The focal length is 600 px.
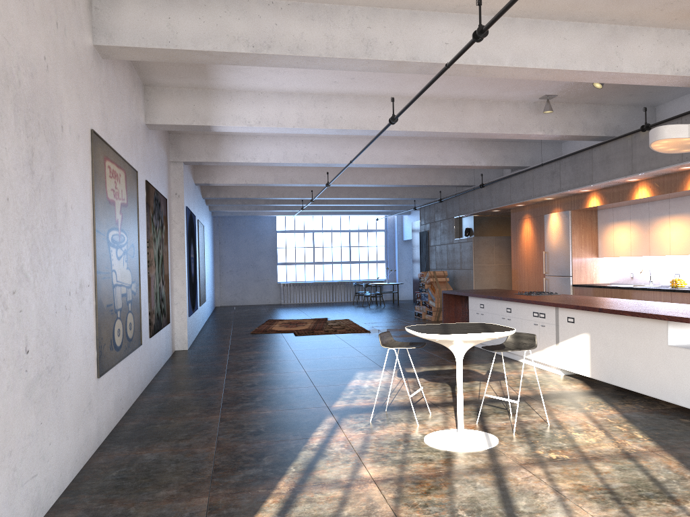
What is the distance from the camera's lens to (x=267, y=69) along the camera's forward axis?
7.43 m

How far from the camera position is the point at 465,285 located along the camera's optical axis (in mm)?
15232

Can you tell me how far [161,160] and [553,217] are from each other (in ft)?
24.0

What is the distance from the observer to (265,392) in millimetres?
7136

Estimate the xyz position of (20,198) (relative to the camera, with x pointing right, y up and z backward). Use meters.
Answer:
(-1.98, 0.41, -3.38)

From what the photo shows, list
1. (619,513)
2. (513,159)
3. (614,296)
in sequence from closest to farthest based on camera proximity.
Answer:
(619,513), (614,296), (513,159)

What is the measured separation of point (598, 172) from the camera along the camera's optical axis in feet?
31.3

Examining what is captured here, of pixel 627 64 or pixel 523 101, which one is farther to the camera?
pixel 523 101

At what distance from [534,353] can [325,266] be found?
55.8 ft

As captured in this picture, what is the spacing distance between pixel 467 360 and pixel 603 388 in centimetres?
253

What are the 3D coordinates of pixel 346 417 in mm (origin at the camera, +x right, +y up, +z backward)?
(-238, -1434, -5849)

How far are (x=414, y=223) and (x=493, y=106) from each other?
14.1m

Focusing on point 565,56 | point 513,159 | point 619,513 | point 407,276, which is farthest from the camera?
point 407,276

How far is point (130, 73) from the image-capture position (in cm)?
700

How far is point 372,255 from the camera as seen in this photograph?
993 inches

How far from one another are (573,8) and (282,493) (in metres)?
5.16

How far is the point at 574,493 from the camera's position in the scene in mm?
3813

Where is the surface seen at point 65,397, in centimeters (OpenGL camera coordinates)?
(-212, -87, -414)

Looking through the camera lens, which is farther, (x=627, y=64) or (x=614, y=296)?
(x=614, y=296)

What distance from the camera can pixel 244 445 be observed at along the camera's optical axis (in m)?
4.99

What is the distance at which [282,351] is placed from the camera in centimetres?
1052

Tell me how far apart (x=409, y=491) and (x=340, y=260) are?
69.4 ft

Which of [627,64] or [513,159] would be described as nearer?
[627,64]
